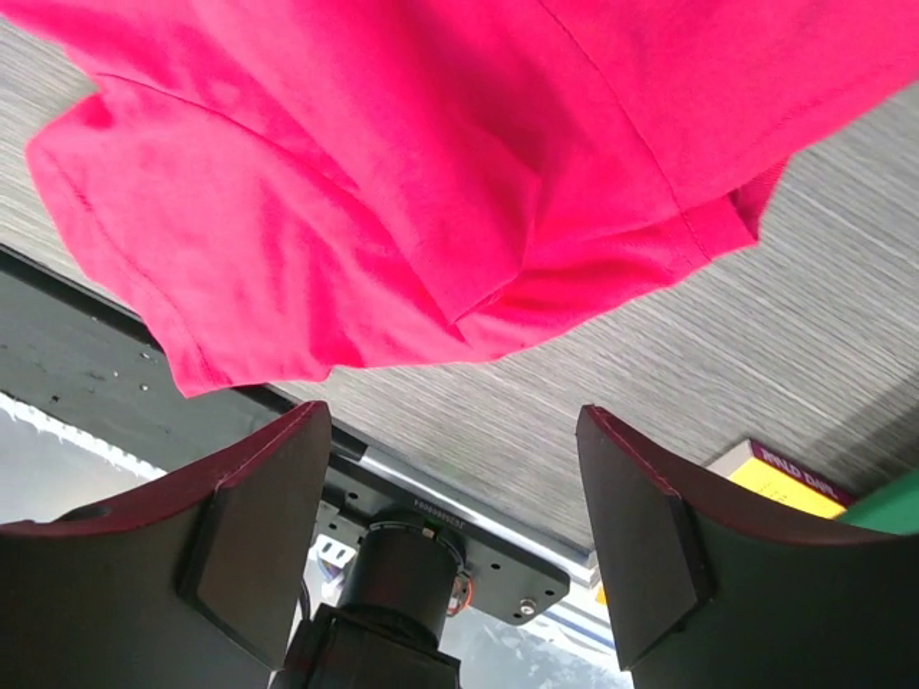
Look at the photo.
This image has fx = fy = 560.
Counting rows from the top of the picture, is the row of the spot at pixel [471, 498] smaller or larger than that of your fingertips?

Larger

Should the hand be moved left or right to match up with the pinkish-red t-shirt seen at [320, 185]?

Left

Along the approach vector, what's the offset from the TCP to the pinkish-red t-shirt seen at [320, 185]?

Around 112 mm

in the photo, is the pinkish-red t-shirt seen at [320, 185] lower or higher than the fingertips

Higher

